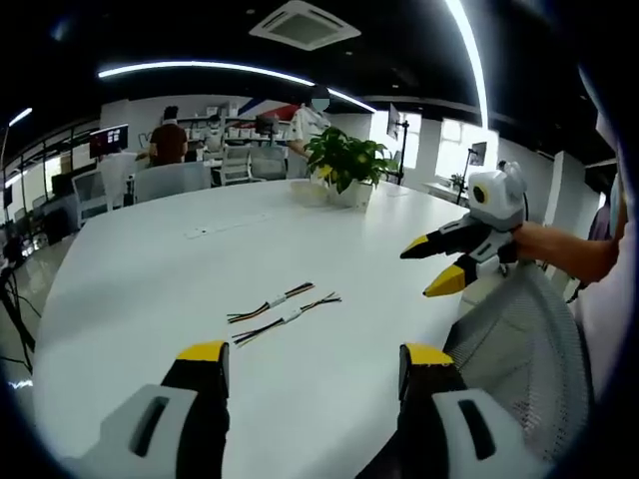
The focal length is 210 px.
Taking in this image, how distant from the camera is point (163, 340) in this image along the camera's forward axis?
8.36 inches

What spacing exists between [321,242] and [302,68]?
5627 millimetres

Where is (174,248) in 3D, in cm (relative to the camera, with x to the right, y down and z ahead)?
(-35.0, 0.0, 43.3)

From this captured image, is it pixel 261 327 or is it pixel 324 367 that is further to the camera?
pixel 261 327

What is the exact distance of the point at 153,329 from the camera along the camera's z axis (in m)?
0.222

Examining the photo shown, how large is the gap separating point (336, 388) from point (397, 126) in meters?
2.581

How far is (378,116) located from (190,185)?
20.874ft

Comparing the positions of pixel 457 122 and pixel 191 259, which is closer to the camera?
pixel 191 259

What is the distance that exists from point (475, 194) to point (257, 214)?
64.2 cm

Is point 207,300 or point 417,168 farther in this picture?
point 417,168

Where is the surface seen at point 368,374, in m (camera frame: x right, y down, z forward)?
(0.063, 0.153, 0.218)

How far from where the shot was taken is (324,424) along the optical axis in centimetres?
15.9

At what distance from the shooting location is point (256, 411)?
0.534 ft

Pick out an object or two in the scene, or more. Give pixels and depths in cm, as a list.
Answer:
- potted plant (345,166): 76.3 cm

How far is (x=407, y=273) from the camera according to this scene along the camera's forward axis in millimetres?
440

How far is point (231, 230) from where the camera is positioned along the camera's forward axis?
559 millimetres

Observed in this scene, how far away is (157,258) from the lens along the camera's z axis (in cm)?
38.4

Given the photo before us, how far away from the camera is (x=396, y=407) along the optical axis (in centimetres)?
17.4
